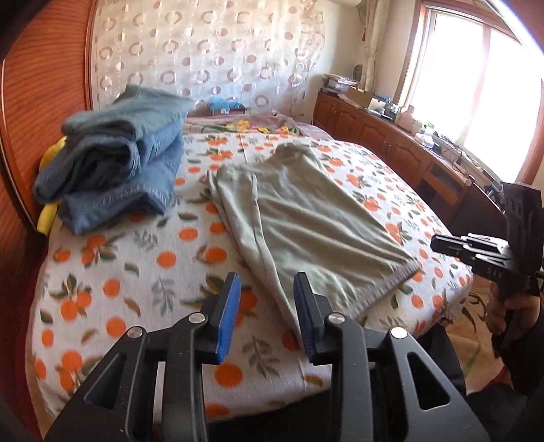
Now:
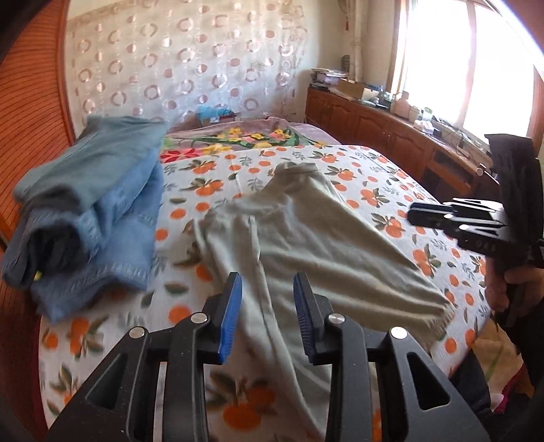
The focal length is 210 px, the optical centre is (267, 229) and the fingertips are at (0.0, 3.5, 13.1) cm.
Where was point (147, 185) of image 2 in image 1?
[172, 144]
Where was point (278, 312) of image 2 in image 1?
[267, 236]
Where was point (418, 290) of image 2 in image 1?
[384, 245]
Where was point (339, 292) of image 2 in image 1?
[315, 231]
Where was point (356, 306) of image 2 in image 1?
[328, 243]
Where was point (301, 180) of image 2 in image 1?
[296, 156]
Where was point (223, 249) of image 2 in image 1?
[229, 192]
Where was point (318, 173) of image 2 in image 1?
[311, 152]
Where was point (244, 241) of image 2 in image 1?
[246, 189]
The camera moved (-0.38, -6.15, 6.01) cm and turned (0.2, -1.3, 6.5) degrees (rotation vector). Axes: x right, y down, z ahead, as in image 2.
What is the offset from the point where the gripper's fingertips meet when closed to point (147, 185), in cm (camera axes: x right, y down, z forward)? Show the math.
In image 1: (172, 144)
Lens distortion: too large to triangulate
Depth ≈ 24.6 cm
Right of the camera ≈ -16.0 cm
Down from the camera ≈ -5.9 cm
Offset = (right, down, depth) − fingertips = (-16.0, -5.9, 24.6) − (0.0, 3.5, 13.1) = (-16.0, -9.4, 11.5) cm
Would closing now pinch that exact spot? no
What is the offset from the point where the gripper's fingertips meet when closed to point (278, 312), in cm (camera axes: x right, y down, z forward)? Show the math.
In image 1: (267, 236)
Lens distortion: small
With the camera's turn undone = (267, 236) rotated by (-0.2, 1.3, -6.5) degrees = (273, 236)
Shift in y = 236 − 312 = -76 px
Pixels from centre = 236 − 229 = 7 px
Depth = (focal length × move down − pixels from centre × move ahead) / shift = (210 × (-6.15) − 7 × 6.01) / (-76) = (-1291.5 − 42.07) / (-76) = -1333.57 / (-76) = 17.5 cm
Right of the camera ≈ 1.0 cm
Down from the camera ≈ 7.3 cm
Offset = (right, down, depth) − fingertips = (1.0, 7.3, 17.5) − (0.0, 3.5, 13.1) = (1.0, 3.8, 4.4) cm
Would closing now pinch that exact spot? no
